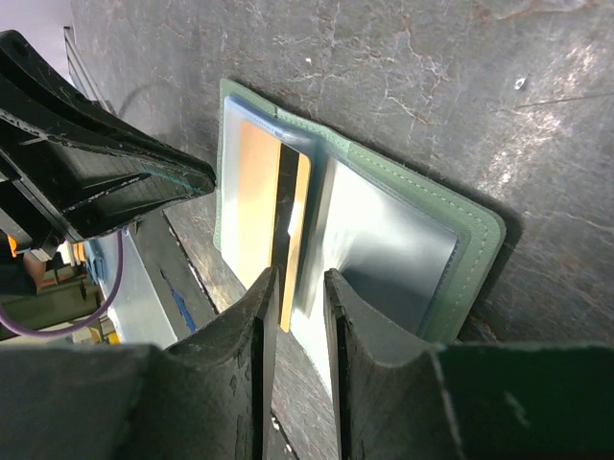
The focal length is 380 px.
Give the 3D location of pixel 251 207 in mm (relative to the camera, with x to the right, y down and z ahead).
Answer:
(-26, -11, 180)

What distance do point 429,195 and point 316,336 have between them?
3.50 inches

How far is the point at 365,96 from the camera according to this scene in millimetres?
125

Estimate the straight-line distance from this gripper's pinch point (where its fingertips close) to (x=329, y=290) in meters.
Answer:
0.03

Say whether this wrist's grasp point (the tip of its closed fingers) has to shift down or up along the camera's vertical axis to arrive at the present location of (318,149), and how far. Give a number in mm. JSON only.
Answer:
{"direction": "up", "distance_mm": 48}

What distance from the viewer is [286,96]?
0.16m

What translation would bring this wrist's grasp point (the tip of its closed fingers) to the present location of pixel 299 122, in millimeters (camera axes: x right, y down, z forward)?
(0, -62, 2)

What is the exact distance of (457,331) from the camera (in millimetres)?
110

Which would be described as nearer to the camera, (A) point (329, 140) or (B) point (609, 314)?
(B) point (609, 314)

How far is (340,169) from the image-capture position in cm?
13.6

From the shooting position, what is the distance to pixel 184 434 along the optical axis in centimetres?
4.5

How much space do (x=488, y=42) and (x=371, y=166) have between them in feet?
0.16

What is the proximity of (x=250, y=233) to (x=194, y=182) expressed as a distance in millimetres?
56

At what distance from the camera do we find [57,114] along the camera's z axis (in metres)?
0.19

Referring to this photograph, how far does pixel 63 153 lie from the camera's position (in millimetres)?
193

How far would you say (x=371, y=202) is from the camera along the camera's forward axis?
0.13 meters

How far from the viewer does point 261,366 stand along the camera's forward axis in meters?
0.09

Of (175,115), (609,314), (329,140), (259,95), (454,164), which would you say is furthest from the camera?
(175,115)

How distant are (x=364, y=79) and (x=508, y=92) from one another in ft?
0.16

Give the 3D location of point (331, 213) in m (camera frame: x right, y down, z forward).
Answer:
(0.010, -0.007, 0.143)

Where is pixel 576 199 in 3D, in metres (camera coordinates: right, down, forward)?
(0.060, -0.007, 0.082)

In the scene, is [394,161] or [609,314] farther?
[394,161]

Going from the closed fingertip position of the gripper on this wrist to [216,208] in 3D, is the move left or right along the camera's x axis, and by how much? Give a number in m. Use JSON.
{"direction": "left", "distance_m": 0.056}

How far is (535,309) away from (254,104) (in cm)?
13.9

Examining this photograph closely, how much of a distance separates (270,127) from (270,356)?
0.09 m

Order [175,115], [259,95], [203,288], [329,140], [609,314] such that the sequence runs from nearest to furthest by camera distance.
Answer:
[609,314] < [329,140] < [259,95] < [175,115] < [203,288]

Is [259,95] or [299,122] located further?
[259,95]
